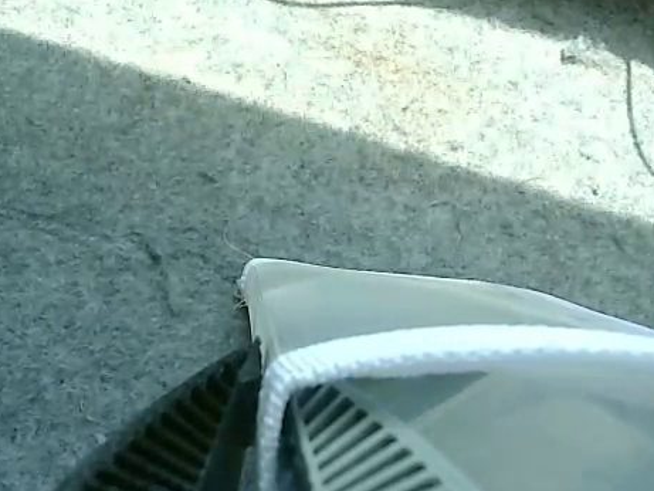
In camera coordinates, point (429, 352) has a depth of 11.8 cm.
In this photo, of point (368, 23) and point (41, 490), the more distant one is point (368, 23).
The direct distance between point (339, 104) and point (368, 23) works out to 5.1 cm.
